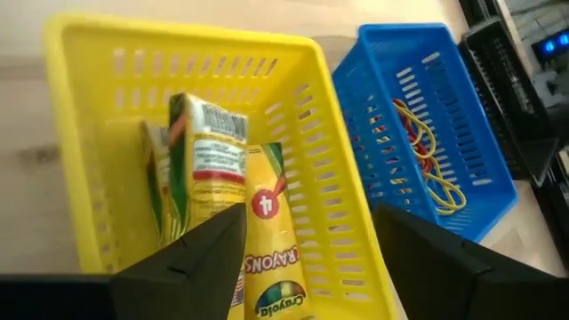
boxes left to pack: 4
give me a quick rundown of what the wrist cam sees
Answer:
Two plastic baskets sit on a light surface, a larger yellow one holding crayon boxes and a blue one with red and yellow loops inside. Dark gripper fingers show at the bottom edge, and there's some black equipment at the upper right.
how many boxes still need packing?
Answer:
4 boxes
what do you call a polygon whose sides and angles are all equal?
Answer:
It's called a regular polygon.
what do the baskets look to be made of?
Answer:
They look like they're made of plastic.
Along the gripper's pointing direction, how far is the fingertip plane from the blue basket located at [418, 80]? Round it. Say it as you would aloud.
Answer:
seventeen centimetres
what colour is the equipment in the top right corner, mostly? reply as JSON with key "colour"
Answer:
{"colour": "black"}
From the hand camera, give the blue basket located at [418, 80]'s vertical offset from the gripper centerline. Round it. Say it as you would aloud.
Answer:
up four centimetres
